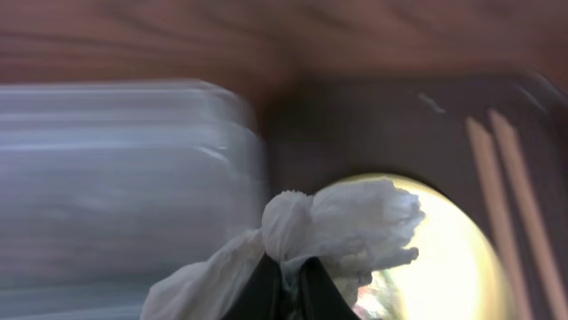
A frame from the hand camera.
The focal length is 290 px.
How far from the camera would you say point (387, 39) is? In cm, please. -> It's roughly 28.8 centimetres from the lens.
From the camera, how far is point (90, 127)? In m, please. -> Estimated at 0.252 metres.
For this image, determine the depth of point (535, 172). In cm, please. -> Roughly 26.6 centimetres from the viewpoint.
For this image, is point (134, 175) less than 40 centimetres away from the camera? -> yep
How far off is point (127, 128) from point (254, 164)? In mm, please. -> About 118 millimetres apart.
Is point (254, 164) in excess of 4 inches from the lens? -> yep
